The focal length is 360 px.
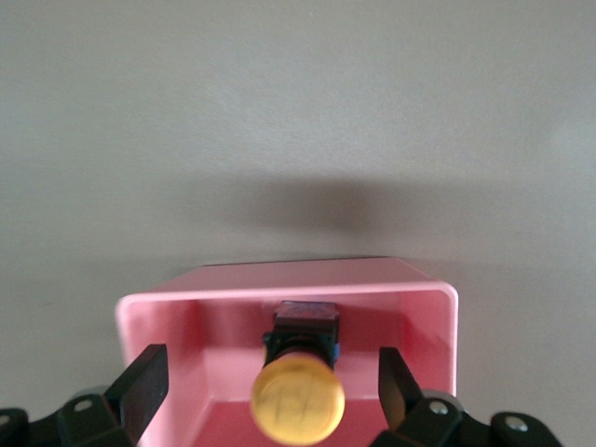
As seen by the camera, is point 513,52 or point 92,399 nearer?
point 92,399

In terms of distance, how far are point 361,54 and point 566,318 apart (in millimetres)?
199

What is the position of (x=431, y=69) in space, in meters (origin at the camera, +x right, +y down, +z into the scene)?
(0.073, -0.086, 0.199)

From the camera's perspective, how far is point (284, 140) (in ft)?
0.686

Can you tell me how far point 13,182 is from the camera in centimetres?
22.3

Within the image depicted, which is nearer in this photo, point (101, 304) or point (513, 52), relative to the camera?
point (513, 52)

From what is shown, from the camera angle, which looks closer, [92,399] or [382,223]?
[92,399]

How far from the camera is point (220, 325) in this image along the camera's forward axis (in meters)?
0.227

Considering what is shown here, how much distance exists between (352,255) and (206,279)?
8.7 cm

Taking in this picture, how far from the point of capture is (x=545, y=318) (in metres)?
0.217

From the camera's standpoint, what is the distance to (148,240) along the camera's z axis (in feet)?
0.734

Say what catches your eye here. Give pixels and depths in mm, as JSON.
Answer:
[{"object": "pink box", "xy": [438, 317], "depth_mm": 170}, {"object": "yellow button", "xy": [298, 400], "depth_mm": 145}]

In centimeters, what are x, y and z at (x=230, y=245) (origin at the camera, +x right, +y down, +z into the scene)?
(-4.3, 1.3, 22.1)

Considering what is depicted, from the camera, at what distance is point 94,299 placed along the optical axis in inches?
9.14

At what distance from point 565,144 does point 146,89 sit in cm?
24.2

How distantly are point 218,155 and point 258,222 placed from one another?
0.046m

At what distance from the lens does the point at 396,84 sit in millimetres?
201

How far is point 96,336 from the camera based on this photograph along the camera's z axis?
0.236m
